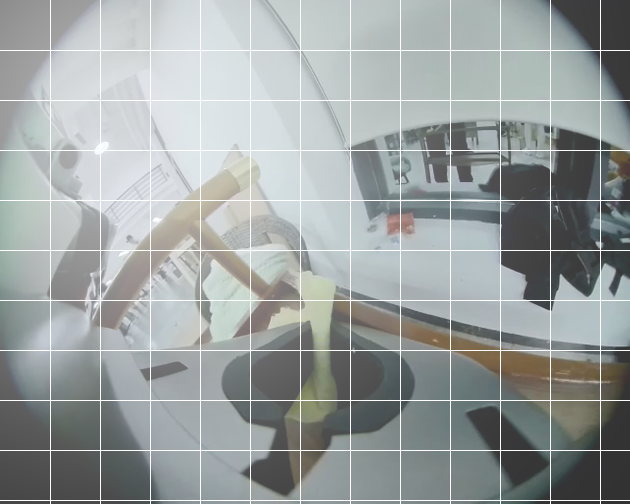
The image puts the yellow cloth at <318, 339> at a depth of 9.5 centimeters.
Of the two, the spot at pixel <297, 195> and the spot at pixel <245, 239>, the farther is the spot at pixel <245, 239>.
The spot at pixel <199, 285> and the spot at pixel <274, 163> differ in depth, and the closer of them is the spot at pixel <274, 163>.
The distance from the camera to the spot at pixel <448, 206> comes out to 47.7 centimeters.
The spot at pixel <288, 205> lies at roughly 58.5 centimeters from the camera.
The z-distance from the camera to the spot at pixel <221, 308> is 44.1 centimeters.
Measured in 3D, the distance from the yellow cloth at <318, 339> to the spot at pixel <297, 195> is 49.1 centimeters.
